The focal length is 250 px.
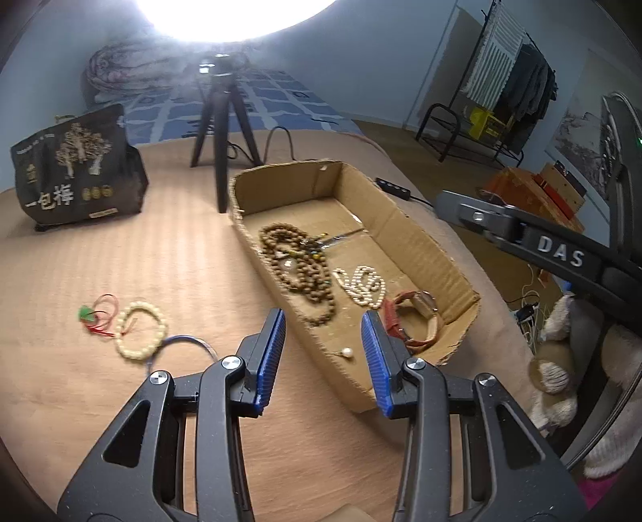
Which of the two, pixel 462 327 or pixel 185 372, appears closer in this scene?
pixel 185 372

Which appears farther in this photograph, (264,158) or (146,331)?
(264,158)

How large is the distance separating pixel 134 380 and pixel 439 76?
7.797 feet

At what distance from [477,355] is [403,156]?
1.422 m

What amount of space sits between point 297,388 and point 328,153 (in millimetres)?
420

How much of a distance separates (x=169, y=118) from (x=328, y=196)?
1.665ft

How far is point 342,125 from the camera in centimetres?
62.9

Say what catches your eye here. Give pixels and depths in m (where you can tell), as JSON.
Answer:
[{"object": "thin blue bangle", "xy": [183, 345]}, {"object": "black snack bag", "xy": [76, 169]}, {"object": "small pearl earring", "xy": [346, 352], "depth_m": 0.205}, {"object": "cream bead bracelet", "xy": [140, 331]}, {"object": "black tripod", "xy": [220, 133], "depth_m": 0.260}, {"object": "open cardboard box", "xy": [417, 237], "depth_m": 0.272}]

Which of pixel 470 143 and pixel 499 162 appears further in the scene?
pixel 499 162

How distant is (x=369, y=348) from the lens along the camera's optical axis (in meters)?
0.100

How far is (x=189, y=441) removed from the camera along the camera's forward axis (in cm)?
13.0

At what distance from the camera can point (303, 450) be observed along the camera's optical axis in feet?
0.496

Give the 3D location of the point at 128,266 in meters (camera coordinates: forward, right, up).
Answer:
(0.212, -0.214, -0.014)

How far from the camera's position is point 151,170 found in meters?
0.320

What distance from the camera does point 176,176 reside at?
325 millimetres

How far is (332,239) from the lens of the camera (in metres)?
0.300

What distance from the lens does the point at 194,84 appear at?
0.720 m

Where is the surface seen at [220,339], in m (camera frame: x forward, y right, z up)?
(0.197, -0.089, -0.076)
